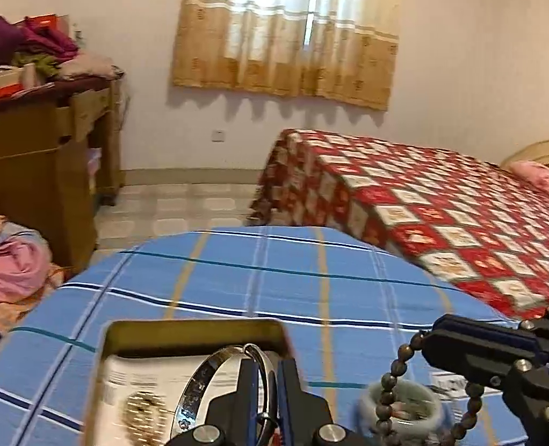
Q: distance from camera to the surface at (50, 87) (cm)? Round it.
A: 80
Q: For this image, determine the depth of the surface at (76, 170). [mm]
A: 1093
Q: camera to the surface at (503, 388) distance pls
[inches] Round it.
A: 4
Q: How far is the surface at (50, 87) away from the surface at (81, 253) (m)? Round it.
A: 0.70
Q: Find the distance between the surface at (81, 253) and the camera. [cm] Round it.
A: 121
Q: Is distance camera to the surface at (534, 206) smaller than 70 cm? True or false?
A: False
